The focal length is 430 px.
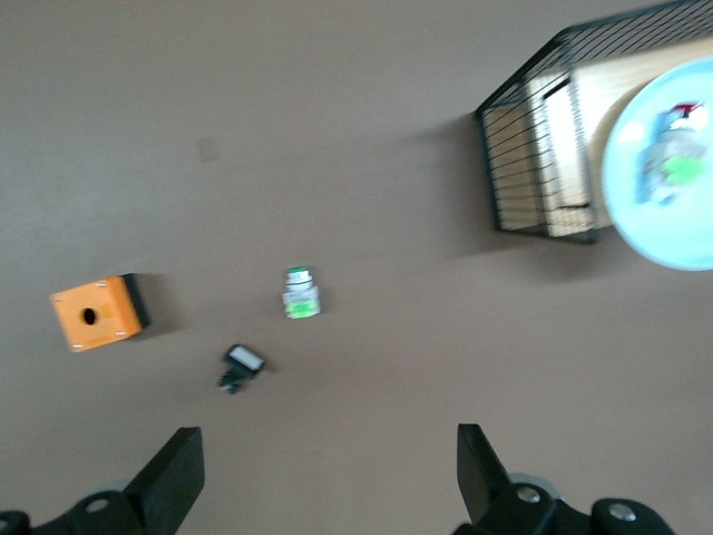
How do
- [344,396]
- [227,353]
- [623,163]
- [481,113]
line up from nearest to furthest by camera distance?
[623,163], [481,113], [227,353], [344,396]

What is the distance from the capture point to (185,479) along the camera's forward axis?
0.135 m

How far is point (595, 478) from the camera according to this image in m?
0.619

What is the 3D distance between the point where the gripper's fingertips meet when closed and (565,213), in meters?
0.345

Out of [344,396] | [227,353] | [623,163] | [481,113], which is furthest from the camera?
[344,396]

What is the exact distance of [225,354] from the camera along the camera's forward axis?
596mm

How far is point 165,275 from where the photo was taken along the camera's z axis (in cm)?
57.9

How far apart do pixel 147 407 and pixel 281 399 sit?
0.627 ft

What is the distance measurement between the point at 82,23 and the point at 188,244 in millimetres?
299

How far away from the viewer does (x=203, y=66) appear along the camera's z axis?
539mm

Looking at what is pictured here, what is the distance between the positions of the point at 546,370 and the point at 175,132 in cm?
58.9

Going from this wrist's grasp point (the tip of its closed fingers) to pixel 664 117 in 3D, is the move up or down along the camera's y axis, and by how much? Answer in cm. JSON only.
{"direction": "up", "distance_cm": 20.2}

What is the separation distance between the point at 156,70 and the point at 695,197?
61.3 centimetres

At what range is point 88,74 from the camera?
54.1 cm

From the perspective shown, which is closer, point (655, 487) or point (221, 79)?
point (221, 79)

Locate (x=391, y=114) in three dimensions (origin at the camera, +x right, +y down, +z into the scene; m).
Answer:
(0.040, -0.200, 0.546)

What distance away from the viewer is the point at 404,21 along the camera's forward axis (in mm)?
530

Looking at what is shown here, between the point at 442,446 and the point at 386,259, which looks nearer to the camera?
the point at 386,259

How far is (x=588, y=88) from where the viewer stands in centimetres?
39.1

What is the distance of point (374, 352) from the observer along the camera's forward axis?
59.3 centimetres

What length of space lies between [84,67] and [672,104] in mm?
656

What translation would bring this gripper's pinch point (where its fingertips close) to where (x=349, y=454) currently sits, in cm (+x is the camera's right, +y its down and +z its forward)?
(-0.5, 19.8, 45.3)

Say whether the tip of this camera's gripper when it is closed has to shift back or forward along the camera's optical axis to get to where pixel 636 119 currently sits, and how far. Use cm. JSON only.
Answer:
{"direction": "forward", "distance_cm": 22.4}

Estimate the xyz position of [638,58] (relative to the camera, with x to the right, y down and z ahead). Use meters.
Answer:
(0.252, -0.194, 0.387)

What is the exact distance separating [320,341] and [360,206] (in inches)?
7.50

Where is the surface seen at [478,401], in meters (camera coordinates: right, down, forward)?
(0.166, 0.181, 0.603)

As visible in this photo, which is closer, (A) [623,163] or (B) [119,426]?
(A) [623,163]
